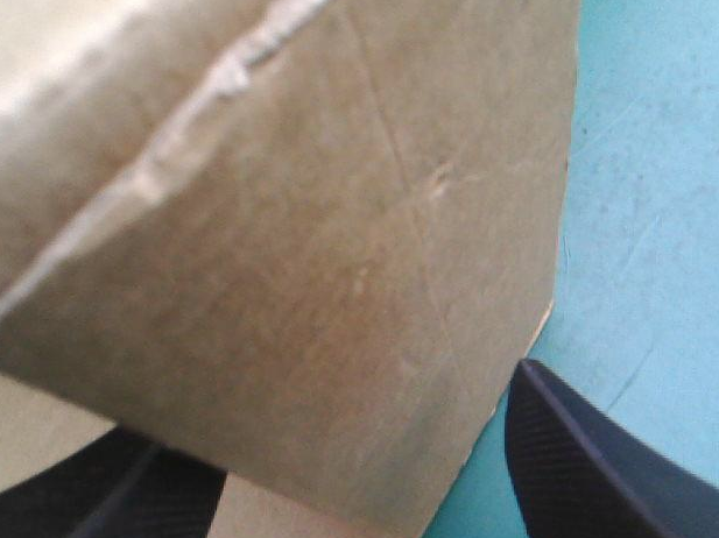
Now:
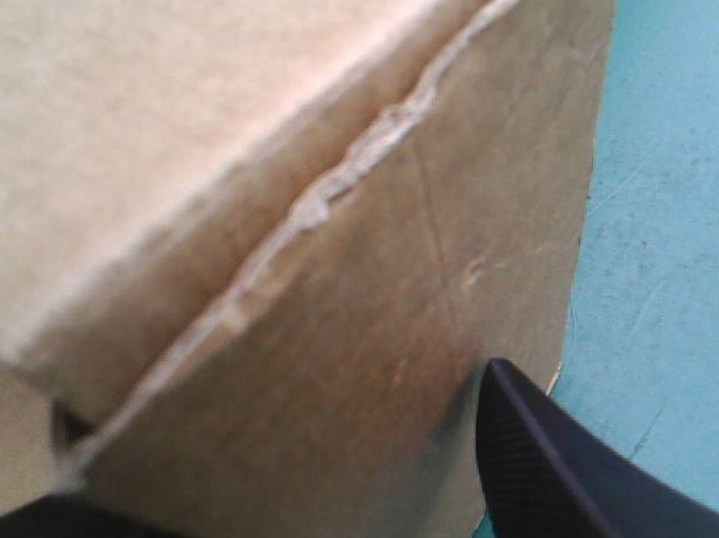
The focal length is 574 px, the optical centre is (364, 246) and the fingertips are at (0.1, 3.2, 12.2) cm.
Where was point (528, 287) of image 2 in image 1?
[507, 208]
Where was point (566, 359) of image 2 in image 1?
[558, 297]
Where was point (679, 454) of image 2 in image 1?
[670, 390]
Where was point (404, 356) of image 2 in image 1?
[365, 264]
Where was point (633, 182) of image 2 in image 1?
[631, 113]
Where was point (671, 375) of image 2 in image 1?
[664, 310]
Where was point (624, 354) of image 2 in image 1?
[617, 290]
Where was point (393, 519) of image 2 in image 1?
[367, 439]
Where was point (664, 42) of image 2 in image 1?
out of view
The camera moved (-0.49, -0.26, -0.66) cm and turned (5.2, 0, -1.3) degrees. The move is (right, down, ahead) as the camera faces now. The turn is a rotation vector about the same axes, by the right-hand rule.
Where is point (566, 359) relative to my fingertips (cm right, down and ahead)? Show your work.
Match in image 1: (558, 297)
Lens distortion: small
With the camera's turn undone = (558, 297) rotated by (-5.2, 0, 1.3) degrees = (559, 355)
Disparity in x = 559 − 566 = -7 px, too small to triangulate
Estimated depth ≈ 22.6 cm
Right of the camera = (x − centre x) × depth ÷ focal length = (566 − 364) × 22.6 ÷ 574 = 8.0 cm
Down from the camera = (y − centre y) × depth ÷ focal length = (359 − 246) × 22.6 ÷ 574 = 4.4 cm
Offset = (right, down, depth) − fingertips = (8.0, 4.4, 22.6) − (0.1, 3.2, 12.2) = (7.9, 1.2, 10.4) cm
If I closed now, would that point be between the fingertips? no
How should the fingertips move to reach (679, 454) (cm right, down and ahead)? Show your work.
Match in image 1: (670, 390)
Lens distortion: small
With the camera's turn undone = (670, 390) rotated by (-5.2, 0, 1.3) degrees = (675, 454)
Disparity in x = 675 − 679 = -4 px, too small to triangulate
Estimated depth ≈ 20.1 cm
Right of the camera ≈ 10.9 cm
Down from the camera ≈ 7.2 cm
Offset = (right, down, depth) − fingertips = (10.9, 7.2, 20.1) − (0.1, 3.2, 12.2) = (10.8, 4.0, 7.9) cm
If I closed now, would that point be between the fingertips? no
